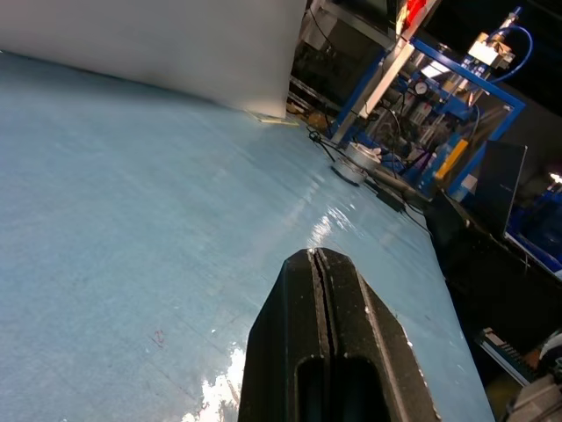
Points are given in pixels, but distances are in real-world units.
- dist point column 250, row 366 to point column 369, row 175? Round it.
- About 0.89 m.
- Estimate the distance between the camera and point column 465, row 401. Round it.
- About 0.34 m.
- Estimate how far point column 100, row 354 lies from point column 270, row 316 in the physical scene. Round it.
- About 0.15 m.
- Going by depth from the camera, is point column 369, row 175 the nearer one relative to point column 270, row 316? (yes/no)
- No.
